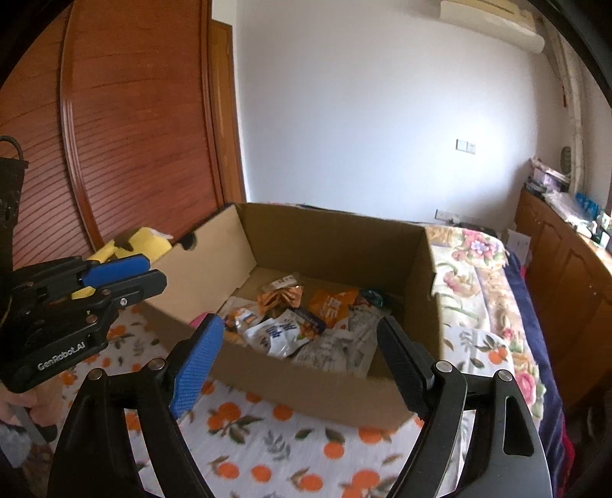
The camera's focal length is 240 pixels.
Question: Going by depth from the camera, is the cardboard box at (318, 387) the nearer one relative to the orange-print cloth at (268, 433)?
Answer: Yep

Question: Estimate depth: the point at (233, 369).
Answer: 192 mm

Question: camera to the point at (191, 323) distance pls
Answer: 288 mm

Question: Depth check: which is nearer the camera, the point at (445, 192) or the snack packets at (291, 326)?
Answer: The snack packets at (291, 326)

Question: What's the distance from my viewpoint to the point at (393, 215)?
Answer: 1862 mm

